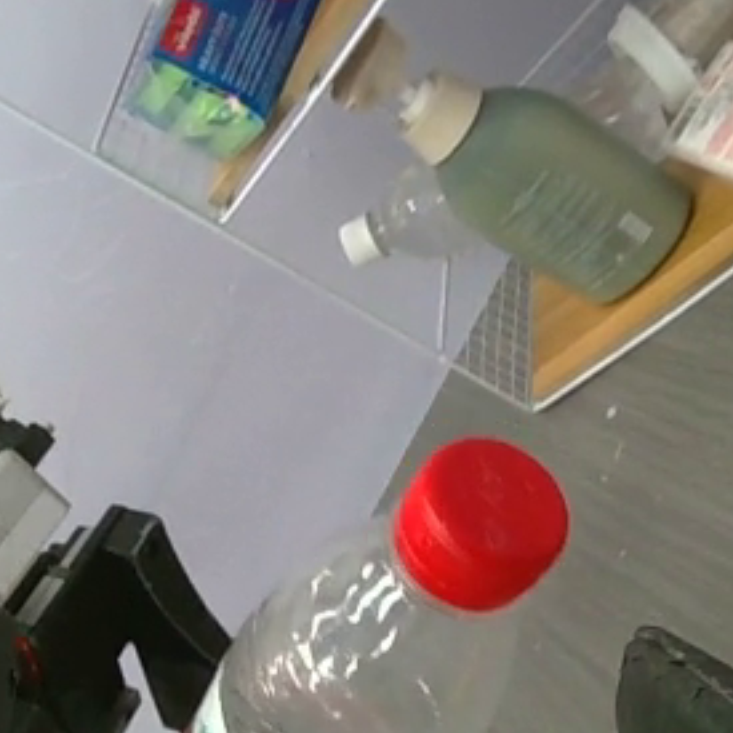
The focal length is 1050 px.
Operator: Between the red cap at column 481, row 515 and the bottle at column 353, row 697, which has the smaller pixel column number, counting from the image's left edge: the red cap at column 481, row 515 or the bottle at column 353, row 697?
a) the bottle
b) the red cap
Robot: a
Operator: For someone standing opposite the camera and facing it, is the bottle at column 353, row 697 to their left or right of the red cap at column 481, row 515?
a) left
b) right
Robot: b
